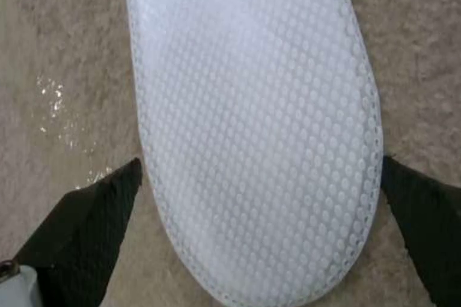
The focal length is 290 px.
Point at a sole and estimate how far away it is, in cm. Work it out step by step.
Location: (256, 121)
Opposite edges: (141, 140), (380, 115)
Span in the image = sqrt((380 - 141)^2 + (140 - 115)^2) = 240 px
Physical span ≈ 11.6 cm
Distance from the camera = focal length * physical span / span in the image = 290 * 11.6 / 240 = 14.0 cm
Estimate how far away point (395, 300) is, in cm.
11.2
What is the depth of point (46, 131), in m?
0.197
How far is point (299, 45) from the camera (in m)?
0.129
